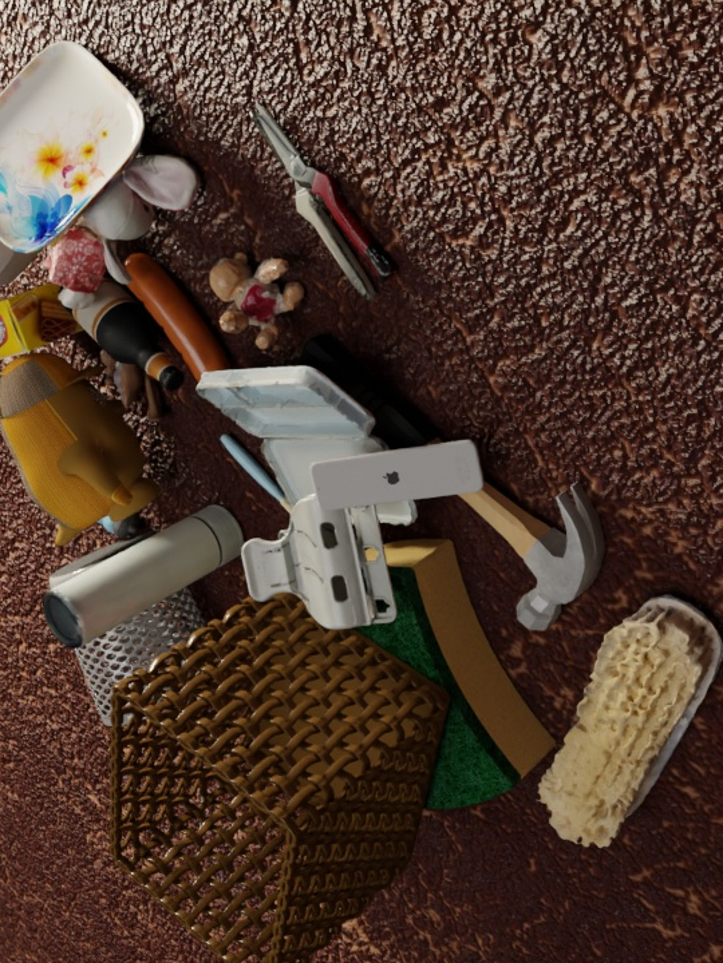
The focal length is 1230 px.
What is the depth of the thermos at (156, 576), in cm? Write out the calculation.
Edge pixels: (47, 622), (234, 516)
Actual span across the line of sight ≈ 22.6 cm
Apparent span = sqrt((234 - 47)^2 + (622 - 516)^2) = 215 px
Depth = focal length * actual span / apparent span = 1230 * 22.6 / 215 = 129.3 cm
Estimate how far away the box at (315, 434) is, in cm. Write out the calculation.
Edge pixels: (202, 375), (413, 520)
Actual span across the line of sight ≈ 23.8 cm
Apparent span = sqrt((413 - 202)^2 + (520 - 375)^2) = 256 px
Depth = focal length * actual span / apparent span = 1230 * 23.8 / 256 = 114.4 cm
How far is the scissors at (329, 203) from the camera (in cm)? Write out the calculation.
Edge pixels: (254, 103), (381, 280)
Actual span across the line of sight ≈ 18.8 cm
Apparent span = sqrt((381 - 254)^2 + (280 - 103)^2) = 218 px
Depth = focal length * actual span / apparent span = 1230 * 18.8 / 218 = 106.1 cm
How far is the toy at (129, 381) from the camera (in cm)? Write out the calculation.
Edge pixels: (106, 351), (156, 420)
Actual span across the line of sight ≈ 9.3 cm
Apparent span = sqrt((156 - 106)^2 + (420 - 351)^2) = 85 px
Depth = focal length * actual span / apparent span = 1230 * 9.3 / 85 = 134.6 cm
